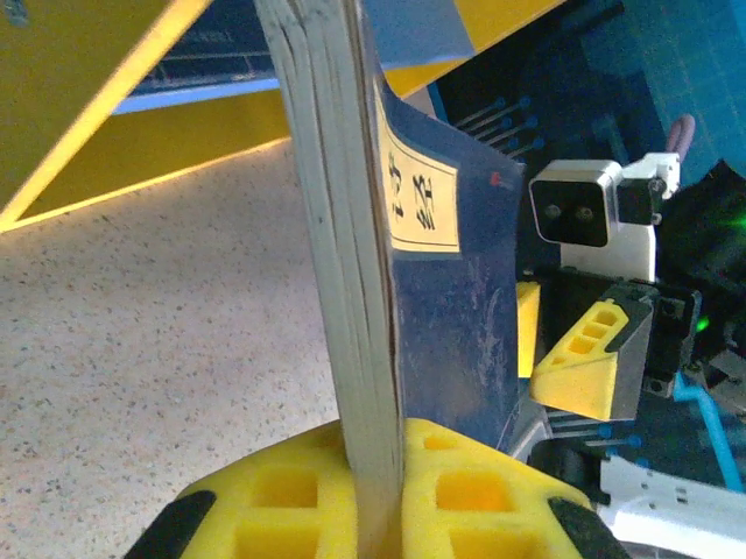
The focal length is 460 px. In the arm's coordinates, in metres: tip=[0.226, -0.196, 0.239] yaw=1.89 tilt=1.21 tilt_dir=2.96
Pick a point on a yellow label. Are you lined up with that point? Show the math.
Yellow label: at (417, 183)
Spot straight below the gripper: (15, 483)
Offset right in the picture ≈ 0.010 m
Offset up in the picture ≈ 0.072 m
Picture right, in the arm's axes = (cos(yaw), sin(yaw)) = (cos(1.89), sin(1.89)) = (-0.314, 0.949)
Picture up, in the arm's axes = (-sin(yaw), cos(yaw)) = (-0.949, -0.314)
Move = offset right × picture right + offset up × picture up = 0.010 × (-0.314, 0.949) + 0.072 × (-0.949, -0.314) = (-0.071, -0.013) m
Goal = tip + move = (0.226, -0.196) + (-0.071, -0.013) = (0.155, -0.209) m
Distance to move = √((-0.071)² + (-0.013)²) = 0.072 m
Lined up (within 0.02 m)? 0.072 ≥ 0.02, so no
